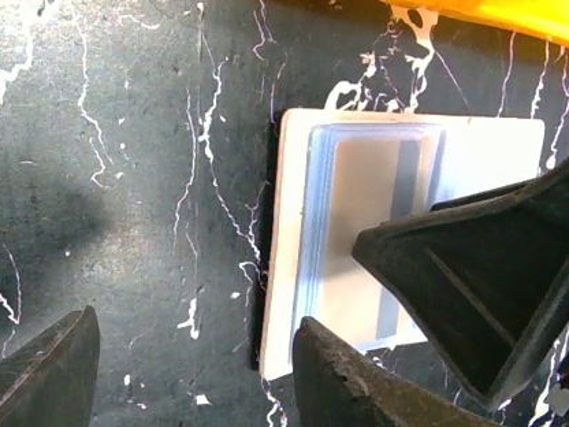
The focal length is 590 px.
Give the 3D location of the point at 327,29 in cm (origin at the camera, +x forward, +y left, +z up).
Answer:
(22.3, -1.5, 6.6)

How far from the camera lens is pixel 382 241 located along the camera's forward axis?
0.22 meters

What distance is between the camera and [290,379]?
0.814 ft

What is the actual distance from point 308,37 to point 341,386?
15.1 cm

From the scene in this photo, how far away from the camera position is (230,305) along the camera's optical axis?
0.22m

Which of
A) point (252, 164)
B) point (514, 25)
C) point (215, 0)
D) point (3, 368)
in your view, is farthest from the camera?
point (514, 25)

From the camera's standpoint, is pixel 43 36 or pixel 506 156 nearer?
pixel 43 36

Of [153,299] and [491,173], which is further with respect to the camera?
[491,173]

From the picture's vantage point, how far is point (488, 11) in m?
0.22

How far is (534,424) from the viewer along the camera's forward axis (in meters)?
0.38

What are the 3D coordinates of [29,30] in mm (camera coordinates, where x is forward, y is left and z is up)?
(160, 71, 51)

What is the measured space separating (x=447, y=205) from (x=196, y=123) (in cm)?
11.3

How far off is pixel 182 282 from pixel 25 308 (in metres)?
0.06

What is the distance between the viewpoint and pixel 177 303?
0.21 meters

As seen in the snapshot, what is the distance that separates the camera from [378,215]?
247 millimetres

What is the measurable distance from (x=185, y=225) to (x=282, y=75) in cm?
6.3

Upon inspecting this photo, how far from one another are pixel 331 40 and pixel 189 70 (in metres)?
0.06

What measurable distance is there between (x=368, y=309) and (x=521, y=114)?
4.92 inches

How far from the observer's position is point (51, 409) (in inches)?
3.89

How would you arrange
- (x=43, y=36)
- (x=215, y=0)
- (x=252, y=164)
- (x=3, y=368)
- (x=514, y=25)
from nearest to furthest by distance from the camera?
1. (x=3, y=368)
2. (x=43, y=36)
3. (x=215, y=0)
4. (x=252, y=164)
5. (x=514, y=25)

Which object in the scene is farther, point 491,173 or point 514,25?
point 491,173

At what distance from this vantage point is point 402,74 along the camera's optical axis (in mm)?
250

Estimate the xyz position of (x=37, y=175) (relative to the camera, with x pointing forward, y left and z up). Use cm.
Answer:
(16.9, 7.3, 1.1)
